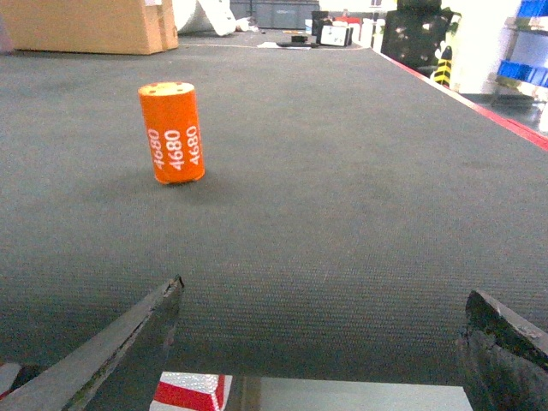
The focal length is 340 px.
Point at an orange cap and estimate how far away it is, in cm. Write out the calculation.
Location: (173, 132)
Opposite edges: (165, 82), (182, 183)
Span in pixels = √((182 - 165)² + (183 - 82)²) = 102 px
Real span ≈ 8.8 cm
Depth = focal length · real span / span in pixels = 340 · 8.8 / 102 = 29.3 cm
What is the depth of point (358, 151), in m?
0.399
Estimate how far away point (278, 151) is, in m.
0.396
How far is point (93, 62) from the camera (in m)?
0.944
